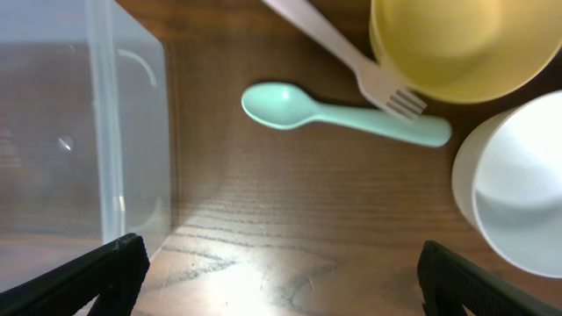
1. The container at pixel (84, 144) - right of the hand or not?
No
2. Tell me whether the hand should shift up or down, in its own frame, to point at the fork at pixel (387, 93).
up
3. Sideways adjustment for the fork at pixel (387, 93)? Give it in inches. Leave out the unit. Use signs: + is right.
3.2
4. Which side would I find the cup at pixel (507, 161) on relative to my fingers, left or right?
right
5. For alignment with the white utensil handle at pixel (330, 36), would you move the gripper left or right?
right
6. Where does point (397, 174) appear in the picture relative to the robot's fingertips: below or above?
Above
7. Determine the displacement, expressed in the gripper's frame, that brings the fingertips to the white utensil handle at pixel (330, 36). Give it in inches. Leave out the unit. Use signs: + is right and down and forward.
[1.5, -2.6, 6.4]
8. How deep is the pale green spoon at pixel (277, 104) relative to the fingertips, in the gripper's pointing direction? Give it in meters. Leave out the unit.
0.140
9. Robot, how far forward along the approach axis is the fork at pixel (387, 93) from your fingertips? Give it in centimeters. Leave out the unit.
14.4
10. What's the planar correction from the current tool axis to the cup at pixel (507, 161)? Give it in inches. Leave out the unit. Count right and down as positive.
[7.0, 0.9]
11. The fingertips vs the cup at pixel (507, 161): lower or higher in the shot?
Lower
